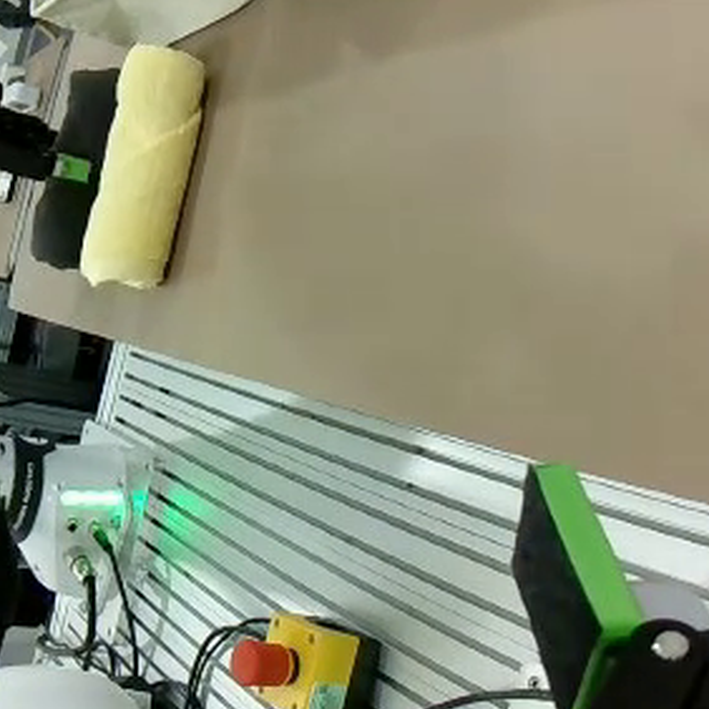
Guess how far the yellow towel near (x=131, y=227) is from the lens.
Approx. 77.7 centimeters
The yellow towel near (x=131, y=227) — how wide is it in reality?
Approx. 7.6 centimeters
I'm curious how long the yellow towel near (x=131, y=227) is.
Approx. 21.0 centimeters
